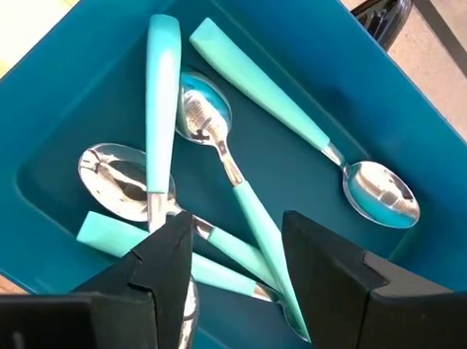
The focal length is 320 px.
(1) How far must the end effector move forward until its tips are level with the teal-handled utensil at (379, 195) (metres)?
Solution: 0.102 m
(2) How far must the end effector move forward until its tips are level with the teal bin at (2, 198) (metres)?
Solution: 0.059 m
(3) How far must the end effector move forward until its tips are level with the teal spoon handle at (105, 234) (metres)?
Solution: 0.059 m
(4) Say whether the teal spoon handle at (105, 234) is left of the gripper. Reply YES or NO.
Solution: YES
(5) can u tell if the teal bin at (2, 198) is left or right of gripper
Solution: left
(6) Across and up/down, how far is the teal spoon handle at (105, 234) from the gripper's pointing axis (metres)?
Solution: 0.071 m to the left, then 0.038 m down
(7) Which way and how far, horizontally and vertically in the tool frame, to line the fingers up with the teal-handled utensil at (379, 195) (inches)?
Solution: 3.9 in to the right, then 1.3 in down
